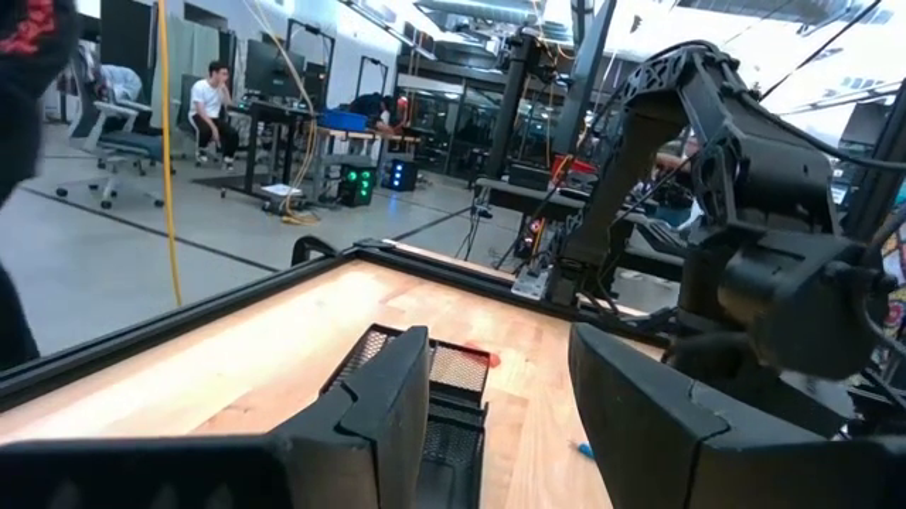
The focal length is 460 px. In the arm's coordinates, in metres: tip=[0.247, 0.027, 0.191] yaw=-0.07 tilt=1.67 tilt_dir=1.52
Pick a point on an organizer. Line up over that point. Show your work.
Organizer: at (460, 365)
Going straight down, the gripper lands: below the image
Error right in the image ≈ 0.032 m
Error up in the image ≈ 0.319 m
Image right, in the arm's axes = (cos(yaw), sin(yaw)) = (cos(-0.07), sin(-0.07)) = (0.998, -0.070)
Image up, in the arm's axes = (-sin(yaw), cos(yaw)) = (0.070, 0.998)
Move = error right · image right + error up · image up = 0.032 · (0.998, -0.070) + 0.319 · (0.070, 0.998) = (0.054, 0.316) m
New position = tip + move = (0.247, 0.027) + (0.054, 0.316) = (0.301, 0.343) m
Distance to move = √(0.054² + 0.316²) = 0.321 m
Lined up already (within 0.02 m)? 0.321 ≥ 0.02, so no
